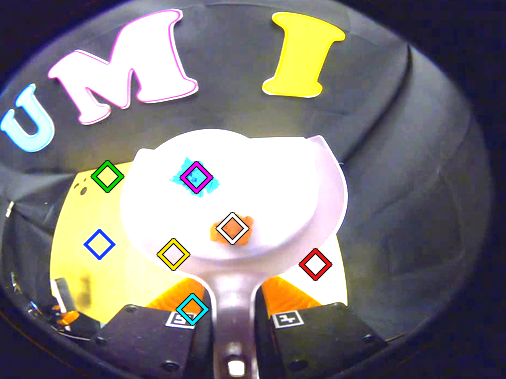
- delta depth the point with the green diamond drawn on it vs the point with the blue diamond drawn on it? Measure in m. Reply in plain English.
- 0.168 metres, approximately.
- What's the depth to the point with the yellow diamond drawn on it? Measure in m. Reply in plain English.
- 0.123 metres, roughly.
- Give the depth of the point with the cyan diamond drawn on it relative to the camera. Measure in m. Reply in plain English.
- Depth: 0.070 metres.
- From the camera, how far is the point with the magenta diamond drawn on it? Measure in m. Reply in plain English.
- It's 0.160 metres away.
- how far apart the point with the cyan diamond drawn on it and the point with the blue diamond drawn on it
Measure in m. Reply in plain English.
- They're about 0.575 metres apart.
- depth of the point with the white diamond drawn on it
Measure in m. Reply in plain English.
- Approximately 0.148 metres.
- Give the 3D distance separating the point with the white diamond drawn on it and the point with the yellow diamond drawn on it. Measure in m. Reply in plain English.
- The distance is about 0.057 metres.
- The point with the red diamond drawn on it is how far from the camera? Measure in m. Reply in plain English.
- I'd say 0.397 metres.
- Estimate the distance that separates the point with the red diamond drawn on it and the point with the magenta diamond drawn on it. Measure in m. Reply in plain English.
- 0.399 metres or so.
